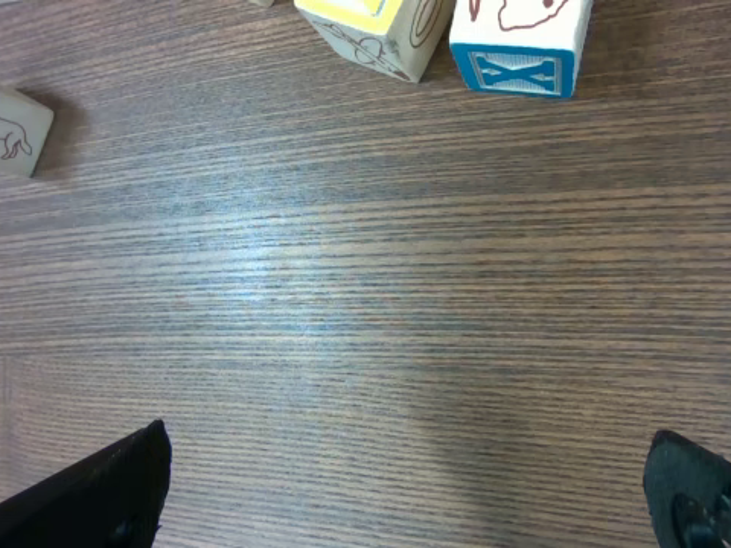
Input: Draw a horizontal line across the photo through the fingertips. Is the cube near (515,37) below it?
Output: No.
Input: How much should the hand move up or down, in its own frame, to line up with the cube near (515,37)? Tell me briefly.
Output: Shift 7.3 cm up.
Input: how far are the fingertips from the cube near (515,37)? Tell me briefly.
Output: Around 9.4 cm, I'd say.
